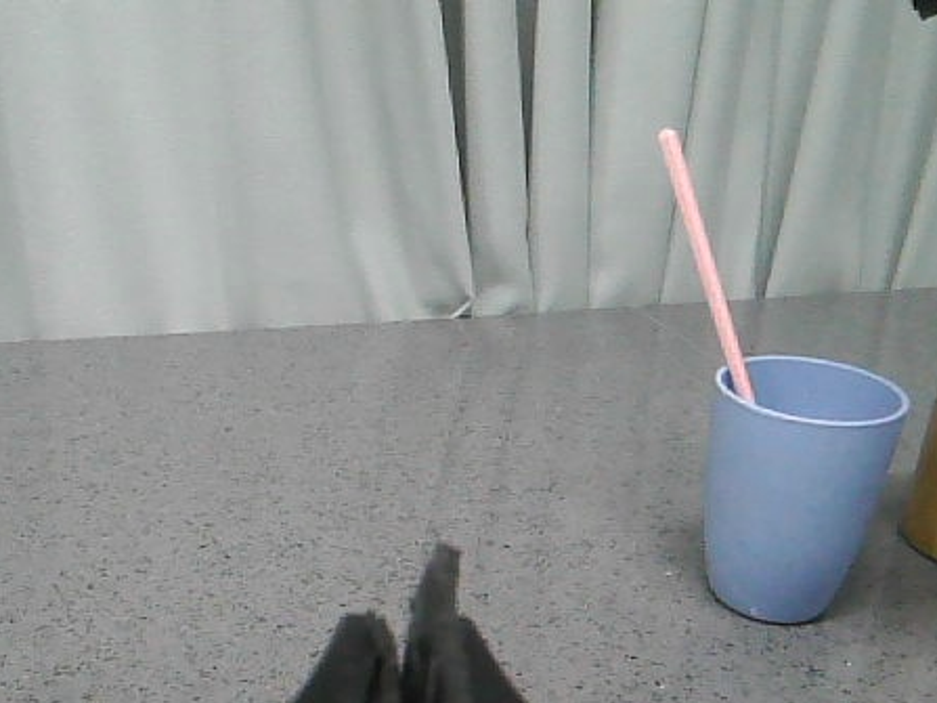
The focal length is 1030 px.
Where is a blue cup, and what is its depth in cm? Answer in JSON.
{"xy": [799, 456], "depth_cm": 41.8}
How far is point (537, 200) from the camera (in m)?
0.842
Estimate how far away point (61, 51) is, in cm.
70.7
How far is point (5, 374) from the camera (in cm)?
70.9
